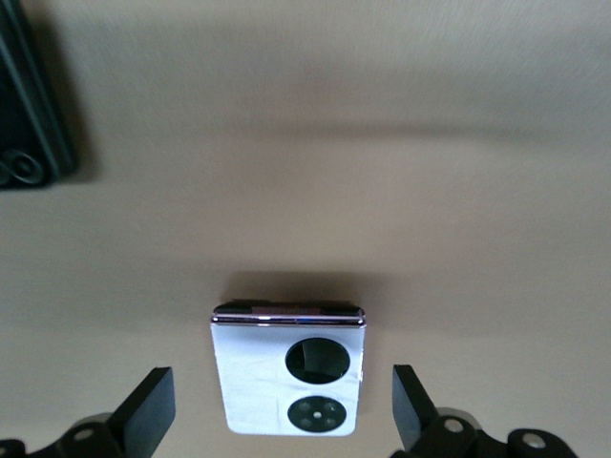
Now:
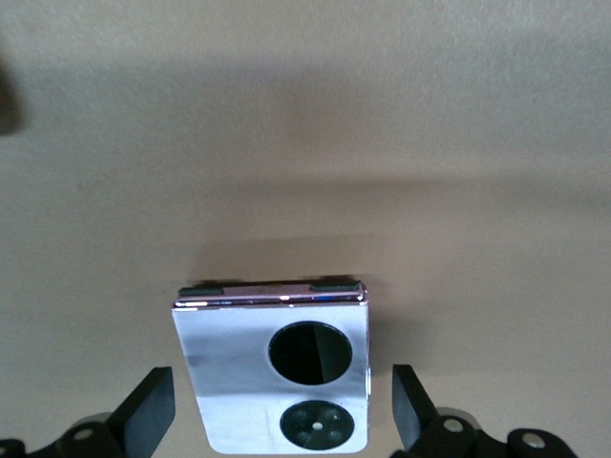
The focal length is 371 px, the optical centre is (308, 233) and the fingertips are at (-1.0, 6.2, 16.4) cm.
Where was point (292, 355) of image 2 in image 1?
[303, 362]
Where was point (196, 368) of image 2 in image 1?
[225, 368]
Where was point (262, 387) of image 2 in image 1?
[276, 385]
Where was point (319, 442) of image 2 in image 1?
[317, 426]
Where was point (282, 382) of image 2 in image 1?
[293, 381]
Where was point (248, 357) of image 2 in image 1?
[268, 362]
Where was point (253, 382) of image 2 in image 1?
[269, 380]
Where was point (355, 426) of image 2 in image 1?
[347, 415]
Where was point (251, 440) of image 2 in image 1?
[263, 423]
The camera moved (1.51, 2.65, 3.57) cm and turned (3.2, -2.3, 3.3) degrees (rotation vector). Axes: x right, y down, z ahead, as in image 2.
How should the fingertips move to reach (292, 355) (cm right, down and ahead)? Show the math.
Match in image 1: (303, 362)
Lens distortion: small
Corrected for the turn = (303, 362) rotated by (-3.2, 2.3, -3.3) degrees = (326, 385)
Shift in x = 326 - 292 = 34 px
Pixels from centre = 326 - 308 = 18 px
Depth = (focal length * move right - pixels from centre * move ahead) / shift = (371 * 1.51 - 18 * 3.57) / 34 = (560.21 - 64.26) / 34 = 495.95 / 34 = 14.6 cm
Right of the camera = (x - centre x) * depth / focal length = (292 - 308) * 14.6 / 371 = -0.6 cm
Down from the camera = (y - centre y) * depth / focal length = (355 - 233) * 14.6 / 371 = 4.8 cm
Offset = (right, down, depth) - fingertips = (-0.6, 4.8, 14.6) - (-1.0, 6.2, 16.4) = (0.4, -1.4, -1.8) cm
Would the fingertips close on that exact spot? maybe
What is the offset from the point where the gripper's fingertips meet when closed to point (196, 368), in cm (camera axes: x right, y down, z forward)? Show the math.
Match in image 1: (225, 368)
Lens distortion: small
Corrected for the turn = (225, 368) rotated by (-3.2, 2.3, -3.3) degrees = (247, 395)
Shift in x = 247 - 196 = 51 px
Pixels from centre = 247 - 308 = -61 px
Depth = (focal length * move right - pixels from centre * move ahead) / shift = (371 * 1.51 - (-61) * 3.57) / 51 = (560.21 - (-217.77)) / 51 = 777.98 / 51 = 15.3 cm
Right of the camera = (x - centre x) * depth / focal length = (196 - 308) * 15.3 / 371 = -4.6 cm
Down from the camera = (y - centre y) * depth / focal length = (368 - 233) * 15.3 / 371 = 5.6 cm
Offset = (right, down, depth) - fingertips = (-4.6, 5.6, 15.3) - (-1.0, 6.2, 16.4) = (-3.6, -0.6, -1.1) cm
Would the fingertips close on that exact spot? maybe
